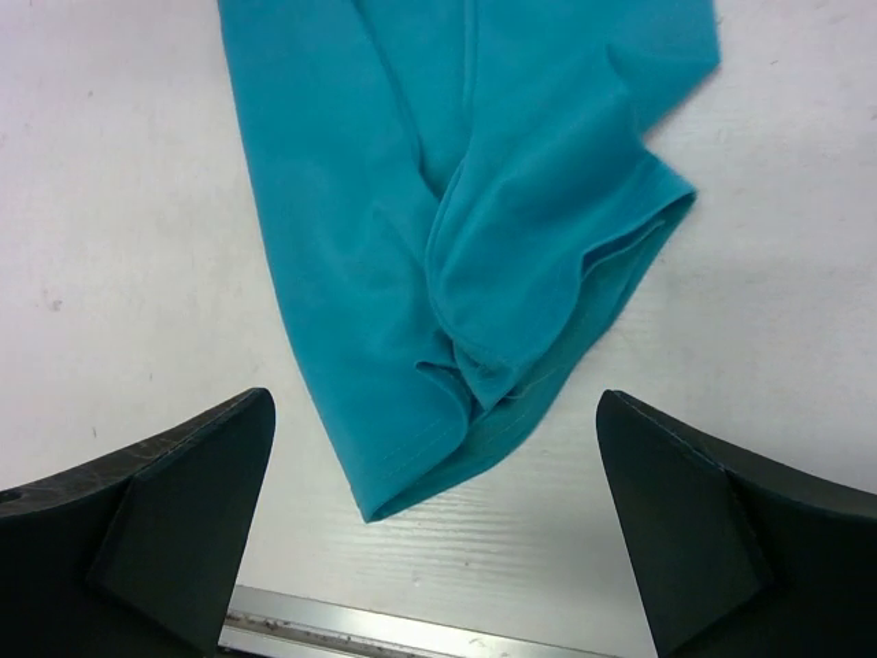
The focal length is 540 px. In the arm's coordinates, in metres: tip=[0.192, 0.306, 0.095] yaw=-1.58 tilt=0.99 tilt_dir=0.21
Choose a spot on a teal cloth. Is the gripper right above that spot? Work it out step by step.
Teal cloth: at (467, 206)
Spot straight below the gripper: (489, 397)
Offset right in the picture ≈ -0.009 m
Offset up in the picture ≈ 0.082 m
Picture right, in the arm's axes = (cos(yaw), sin(yaw)) = (cos(-1.58), sin(-1.58)) = (-0.009, -1.000)
Picture up, in the arm's axes = (-sin(yaw), cos(yaw)) = (1.000, -0.009)
Move = offset right × picture right + offset up × picture up = -0.009 × (-0.009, -1.000) + 0.082 × (1.000, -0.009) = (0.082, 0.008) m
Target = tip + move = (0.192, 0.306) + (0.082, 0.008) = (0.274, 0.314) m
Distance to move = √(0.082² + 0.008²) = 0.082 m
Lined up (within 0.02 m)? 0.082 ≥ 0.02, so no
